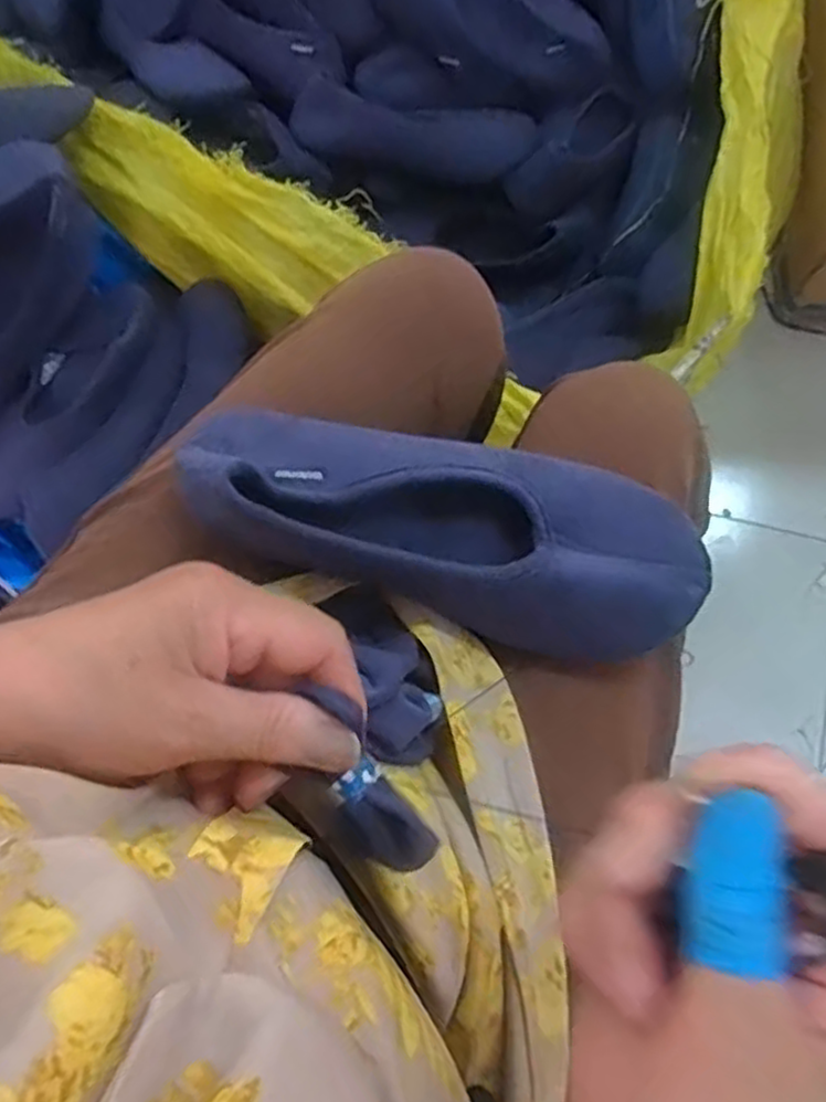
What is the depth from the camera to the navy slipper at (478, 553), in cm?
36.6
